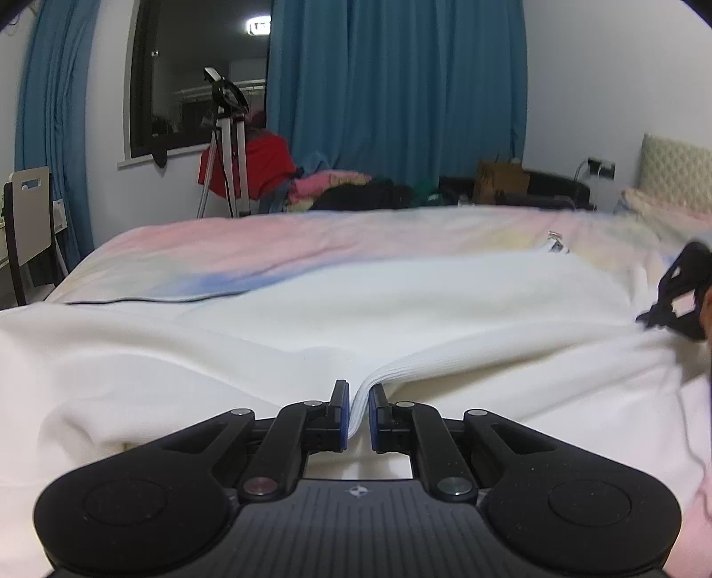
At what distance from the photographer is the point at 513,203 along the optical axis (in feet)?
4.247

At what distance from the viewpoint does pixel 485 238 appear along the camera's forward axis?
64.7 centimetres

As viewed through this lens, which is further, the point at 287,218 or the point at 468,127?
the point at 468,127

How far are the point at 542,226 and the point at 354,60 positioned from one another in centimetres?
144.8

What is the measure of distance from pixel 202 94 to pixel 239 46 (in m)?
0.370

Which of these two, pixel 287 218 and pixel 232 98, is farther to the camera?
pixel 232 98

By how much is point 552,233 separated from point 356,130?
1361mm

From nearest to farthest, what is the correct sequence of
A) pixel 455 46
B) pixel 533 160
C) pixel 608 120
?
pixel 608 120
pixel 455 46
pixel 533 160

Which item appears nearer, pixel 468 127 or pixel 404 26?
pixel 404 26

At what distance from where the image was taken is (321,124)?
1.585 m

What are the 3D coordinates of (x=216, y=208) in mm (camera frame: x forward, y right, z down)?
(1616, -758, -533)

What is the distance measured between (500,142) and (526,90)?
50.3cm

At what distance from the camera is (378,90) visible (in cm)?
158.1

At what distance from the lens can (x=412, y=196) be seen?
4.787 ft

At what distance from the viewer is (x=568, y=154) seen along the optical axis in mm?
1636

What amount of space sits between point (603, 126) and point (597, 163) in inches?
9.56

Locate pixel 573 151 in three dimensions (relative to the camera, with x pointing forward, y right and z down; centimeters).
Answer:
(158.7, 134.6, -97.8)

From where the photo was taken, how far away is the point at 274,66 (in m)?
1.334

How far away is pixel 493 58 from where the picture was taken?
5.301ft

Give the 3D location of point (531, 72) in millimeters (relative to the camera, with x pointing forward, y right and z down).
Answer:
(1672, 1230, -1671)

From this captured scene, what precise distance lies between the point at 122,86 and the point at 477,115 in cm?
220.4

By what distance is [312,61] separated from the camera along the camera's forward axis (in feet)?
4.553

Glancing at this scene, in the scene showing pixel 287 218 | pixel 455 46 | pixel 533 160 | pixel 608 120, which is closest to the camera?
pixel 287 218
